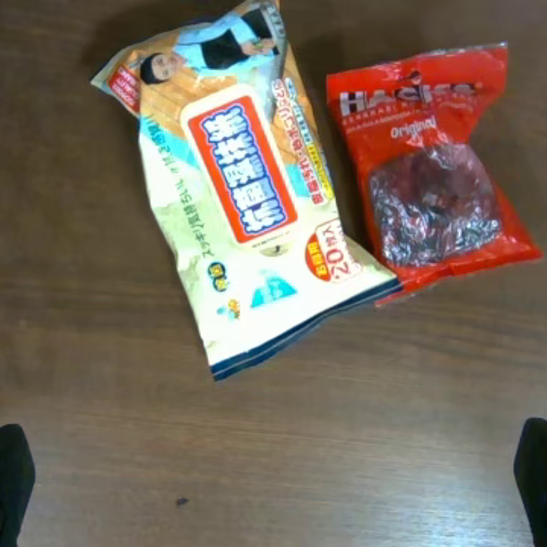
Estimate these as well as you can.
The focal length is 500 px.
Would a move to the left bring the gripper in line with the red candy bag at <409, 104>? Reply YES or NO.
NO
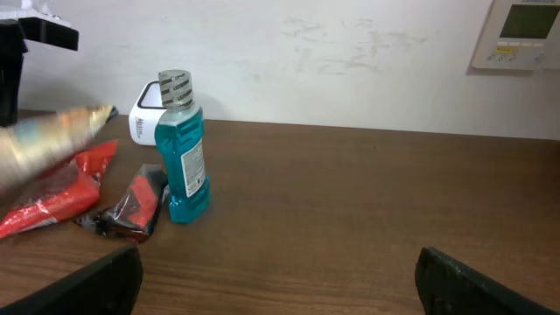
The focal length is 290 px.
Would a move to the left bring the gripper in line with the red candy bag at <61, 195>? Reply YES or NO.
YES
